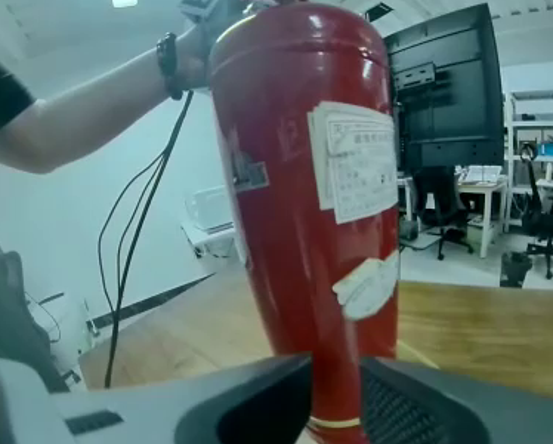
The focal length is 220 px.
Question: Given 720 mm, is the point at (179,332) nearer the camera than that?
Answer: Yep.

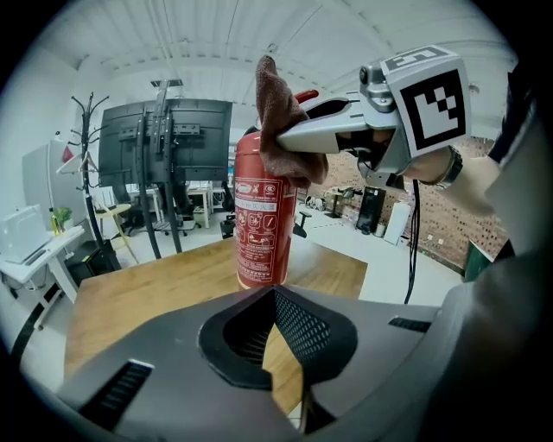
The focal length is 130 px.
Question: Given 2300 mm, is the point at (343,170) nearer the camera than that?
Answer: Nope.

